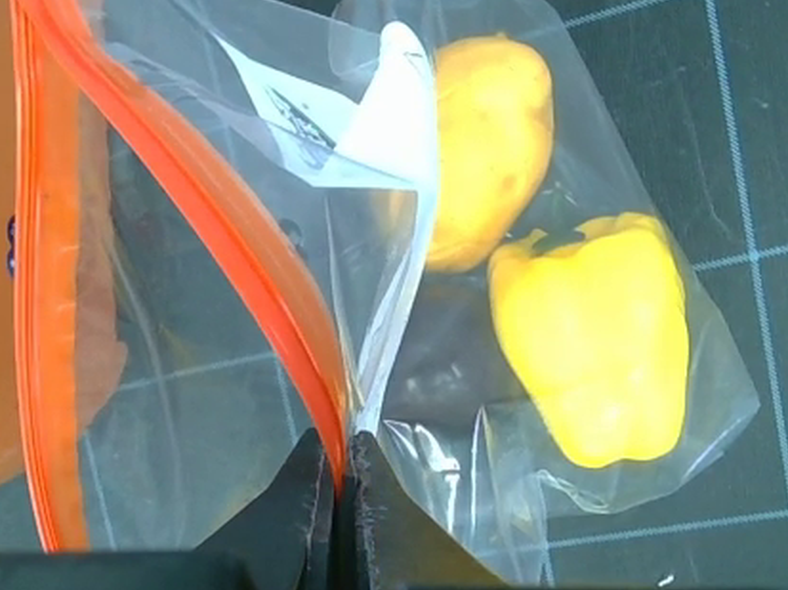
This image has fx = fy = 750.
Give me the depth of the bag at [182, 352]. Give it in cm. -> The bag at [182, 352] is at a depth of 35.5 cm.
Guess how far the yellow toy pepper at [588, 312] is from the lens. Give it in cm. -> The distance between the lens and the yellow toy pepper at [588, 312] is 26.6 cm.
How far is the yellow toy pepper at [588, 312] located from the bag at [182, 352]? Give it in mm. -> A string stretched from the yellow toy pepper at [588, 312] to the bag at [182, 352] would measure 188 mm.
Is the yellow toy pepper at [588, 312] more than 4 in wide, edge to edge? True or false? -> false
